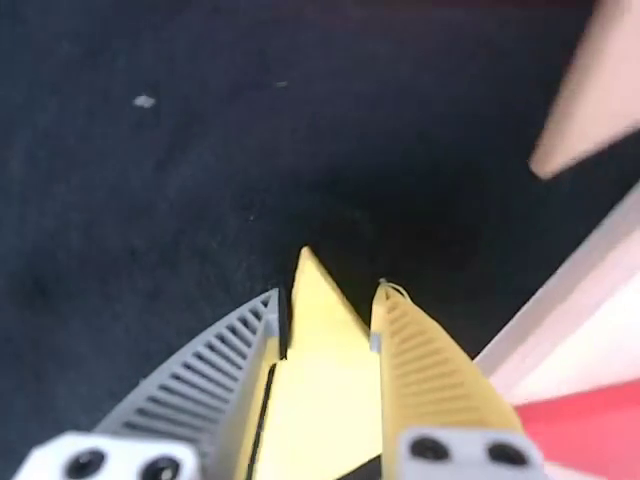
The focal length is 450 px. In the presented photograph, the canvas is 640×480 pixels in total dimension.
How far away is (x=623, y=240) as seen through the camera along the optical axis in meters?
0.093

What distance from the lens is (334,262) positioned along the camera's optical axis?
0.100 metres

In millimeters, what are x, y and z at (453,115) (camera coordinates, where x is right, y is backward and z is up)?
(25, -81, 21)

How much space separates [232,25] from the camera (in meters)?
0.074

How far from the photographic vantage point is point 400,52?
0.247 ft

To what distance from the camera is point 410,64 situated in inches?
3.00

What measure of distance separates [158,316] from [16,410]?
63mm

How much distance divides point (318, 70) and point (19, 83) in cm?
5.3

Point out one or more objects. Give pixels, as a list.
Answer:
- yellow triangle (317, 339)

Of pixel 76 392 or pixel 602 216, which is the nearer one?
pixel 602 216

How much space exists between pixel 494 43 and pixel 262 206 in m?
0.050

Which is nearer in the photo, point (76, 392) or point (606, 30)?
point (606, 30)

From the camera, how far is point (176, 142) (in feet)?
0.280

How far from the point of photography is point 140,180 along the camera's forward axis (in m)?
0.090

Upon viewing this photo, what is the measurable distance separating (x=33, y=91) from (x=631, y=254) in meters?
0.120

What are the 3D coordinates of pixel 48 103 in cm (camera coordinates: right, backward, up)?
(-4.7, -8.2, 2.4)

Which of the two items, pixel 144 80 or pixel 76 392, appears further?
pixel 76 392

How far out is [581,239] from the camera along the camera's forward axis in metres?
0.096
